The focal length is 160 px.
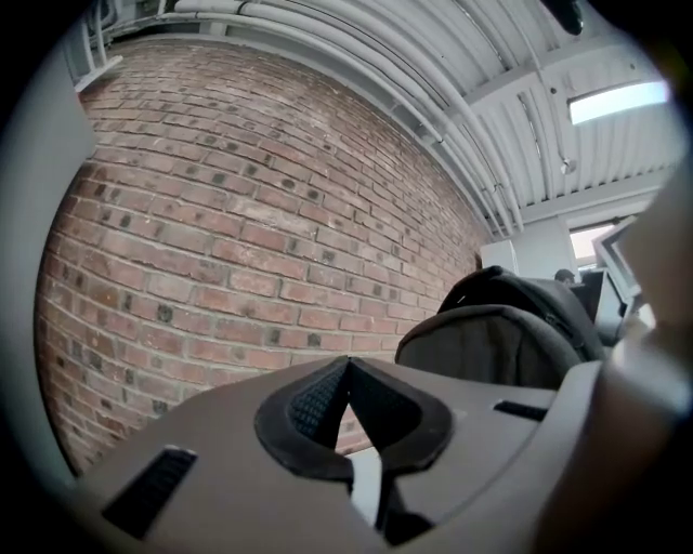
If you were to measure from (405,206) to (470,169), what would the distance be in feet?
3.80

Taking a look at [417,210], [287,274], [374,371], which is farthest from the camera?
[417,210]

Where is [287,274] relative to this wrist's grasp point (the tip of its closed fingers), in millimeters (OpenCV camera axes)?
(-157, -59, 292)

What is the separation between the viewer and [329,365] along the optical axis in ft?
0.30

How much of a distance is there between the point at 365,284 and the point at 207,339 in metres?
0.46

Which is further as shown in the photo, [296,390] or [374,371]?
[374,371]

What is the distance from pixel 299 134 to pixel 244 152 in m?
0.22

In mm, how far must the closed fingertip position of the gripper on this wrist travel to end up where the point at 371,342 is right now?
442

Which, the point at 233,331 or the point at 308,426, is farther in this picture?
the point at 233,331

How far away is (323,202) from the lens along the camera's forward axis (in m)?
0.48

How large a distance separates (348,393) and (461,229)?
144.8cm

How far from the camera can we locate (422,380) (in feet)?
0.22

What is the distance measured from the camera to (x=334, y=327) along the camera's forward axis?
449 millimetres

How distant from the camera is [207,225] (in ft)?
1.01

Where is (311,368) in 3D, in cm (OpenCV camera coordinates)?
(-2.0, 5.4, 8.7)

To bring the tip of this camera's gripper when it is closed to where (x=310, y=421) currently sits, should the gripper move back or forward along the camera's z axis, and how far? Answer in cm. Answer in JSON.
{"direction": "back", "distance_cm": 4.6}

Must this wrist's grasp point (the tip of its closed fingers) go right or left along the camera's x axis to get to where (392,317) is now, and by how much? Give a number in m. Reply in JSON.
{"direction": "right", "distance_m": 0.162}

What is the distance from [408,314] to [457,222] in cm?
95.6

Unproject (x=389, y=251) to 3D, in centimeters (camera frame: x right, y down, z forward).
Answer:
(16.5, -9.5, 60.9)

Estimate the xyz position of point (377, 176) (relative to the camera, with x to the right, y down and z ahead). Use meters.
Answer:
(0.136, -0.434, 0.642)

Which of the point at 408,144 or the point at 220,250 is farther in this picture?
the point at 408,144

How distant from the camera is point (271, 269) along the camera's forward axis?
381 millimetres

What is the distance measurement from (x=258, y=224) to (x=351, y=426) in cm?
67.8

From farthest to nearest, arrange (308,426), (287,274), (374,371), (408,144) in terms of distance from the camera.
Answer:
1. (408,144)
2. (287,274)
3. (374,371)
4. (308,426)

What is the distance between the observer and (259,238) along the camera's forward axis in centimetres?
37.4

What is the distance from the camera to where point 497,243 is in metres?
1.06

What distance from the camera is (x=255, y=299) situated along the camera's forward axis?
1.159 feet
